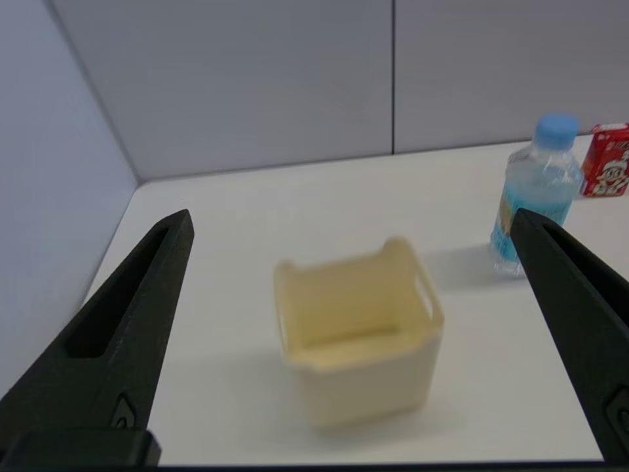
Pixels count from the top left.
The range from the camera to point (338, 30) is 52.2 centimeters.
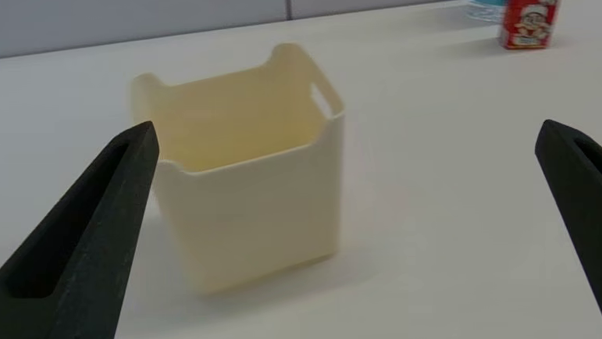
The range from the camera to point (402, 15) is 65.4 centimeters.
